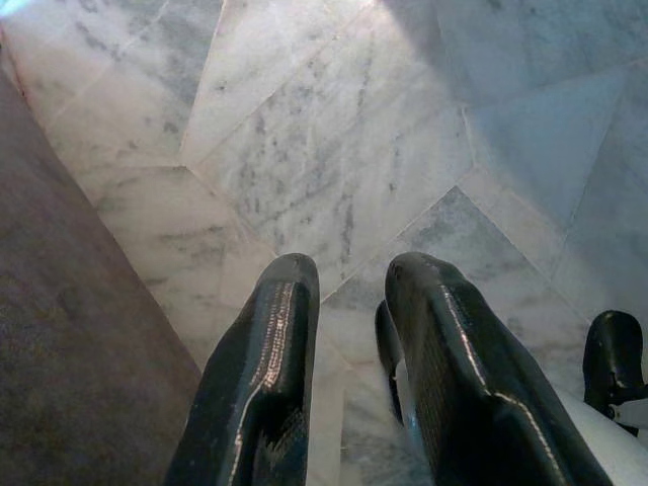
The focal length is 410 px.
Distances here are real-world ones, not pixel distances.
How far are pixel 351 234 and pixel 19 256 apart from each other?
428 millimetres

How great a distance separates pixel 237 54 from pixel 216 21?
0.070 meters

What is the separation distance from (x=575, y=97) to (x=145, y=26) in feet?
2.348

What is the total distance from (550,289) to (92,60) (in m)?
0.852

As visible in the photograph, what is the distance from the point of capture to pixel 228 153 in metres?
0.689

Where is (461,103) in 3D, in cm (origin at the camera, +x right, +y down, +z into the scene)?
(21.1, -21.7, 64.6)

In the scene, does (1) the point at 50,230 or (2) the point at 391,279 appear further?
(1) the point at 50,230

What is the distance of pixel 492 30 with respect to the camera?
0.645m

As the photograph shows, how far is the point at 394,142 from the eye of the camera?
0.657m

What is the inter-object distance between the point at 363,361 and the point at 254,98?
1.523 ft

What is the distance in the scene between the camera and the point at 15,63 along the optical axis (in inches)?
29.22

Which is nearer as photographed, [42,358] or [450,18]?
[42,358]

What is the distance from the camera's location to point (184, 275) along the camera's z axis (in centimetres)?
69.6

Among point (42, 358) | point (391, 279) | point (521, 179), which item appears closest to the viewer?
point (391, 279)

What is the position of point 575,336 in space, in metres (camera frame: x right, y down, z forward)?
(0.376, 0.143, 0.621)

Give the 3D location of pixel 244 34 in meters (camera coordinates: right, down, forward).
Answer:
(-0.137, -0.348, 0.691)

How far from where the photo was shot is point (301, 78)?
26.67 inches

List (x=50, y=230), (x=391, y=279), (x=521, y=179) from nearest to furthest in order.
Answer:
1. (x=391, y=279)
2. (x=50, y=230)
3. (x=521, y=179)

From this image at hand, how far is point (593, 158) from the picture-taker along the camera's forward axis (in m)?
0.621

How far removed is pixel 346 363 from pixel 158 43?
627 mm

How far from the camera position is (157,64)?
0.708m

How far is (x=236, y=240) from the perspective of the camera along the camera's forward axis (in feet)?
2.247

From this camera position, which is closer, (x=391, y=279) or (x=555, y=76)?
(x=391, y=279)
